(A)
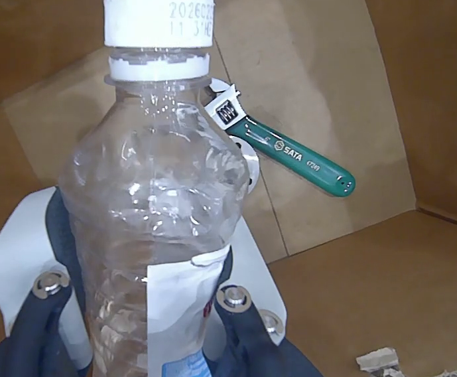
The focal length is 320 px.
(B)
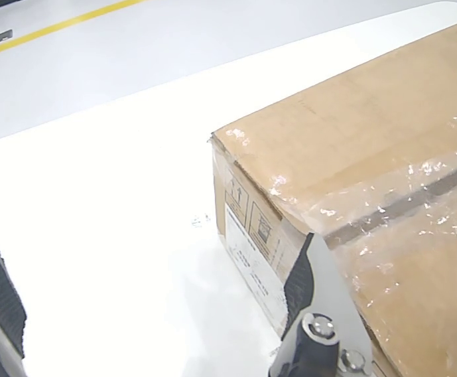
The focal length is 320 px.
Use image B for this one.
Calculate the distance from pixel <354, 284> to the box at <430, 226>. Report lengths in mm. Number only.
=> 59
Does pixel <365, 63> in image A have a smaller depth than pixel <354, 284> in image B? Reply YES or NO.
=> NO
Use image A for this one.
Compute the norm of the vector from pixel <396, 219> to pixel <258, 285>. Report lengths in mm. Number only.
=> 242
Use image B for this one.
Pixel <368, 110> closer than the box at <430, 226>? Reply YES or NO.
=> NO
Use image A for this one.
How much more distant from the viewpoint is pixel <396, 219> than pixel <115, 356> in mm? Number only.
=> 198
